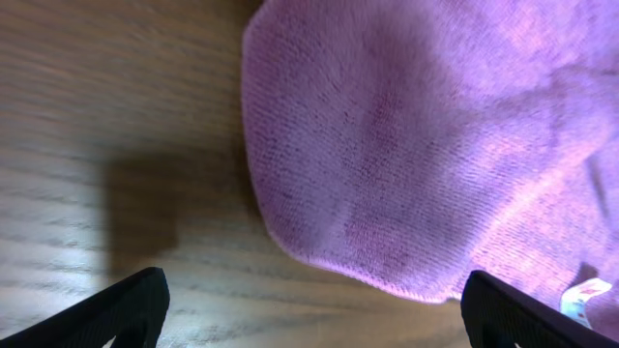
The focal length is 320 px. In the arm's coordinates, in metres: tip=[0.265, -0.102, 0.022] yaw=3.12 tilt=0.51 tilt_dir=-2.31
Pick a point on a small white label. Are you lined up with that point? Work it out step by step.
Small white label: pixel (578, 294)
Where the gripper would land: (281, 253)
Offset right in the picture ~ 0.175 m
Offset up in the picture ~ -0.040 m
Picture right, in the arm's axes = (cos(yaw), sin(yaw)) = (cos(3.12), sin(3.12)) = (-1.000, 0.022)
Picture up, in the arm's axes = (-sin(yaw), cos(yaw)) = (-0.022, -1.000)
Move = offset right * picture right + offset up * picture up = 0.175 * (-1.000, 0.022) + (-0.040) * (-0.022, -1.000) = (-0.174, 0.044) m
Goal = tip + move = (0.265, -0.102) + (-0.174, 0.044) = (0.091, -0.058) m
Length of the move = sqrt((-0.174)**2 + 0.044**2) = 0.179 m
Lined up (within 0.02 m)? 0.179 >= 0.02, so no
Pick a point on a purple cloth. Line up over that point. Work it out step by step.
Purple cloth: pixel (430, 105)
Where the gripper would land: (281, 253)
Offset right in the picture ~ 0.066 m
Offset up in the picture ~ 0.061 m
Picture right, in the arm's axes = (cos(yaw), sin(yaw)) = (cos(3.12), sin(3.12)) = (-1.000, 0.022)
Picture up, in the arm's axes = (-sin(yaw), cos(yaw)) = (-0.022, -1.000)
Move = offset right * picture right + offset up * picture up = 0.066 * (-1.000, 0.022) + 0.061 * (-0.022, -1.000) = (-0.067, -0.060) m
Goal = tip + move = (0.265, -0.102) + (-0.067, -0.060) = (0.198, -0.162) m
Length of the move = sqrt((-0.067)**2 + (-0.060)**2) = 0.090 m
Lined up to begin with (within 0.02 m)? 0.090 >= 0.02, so no
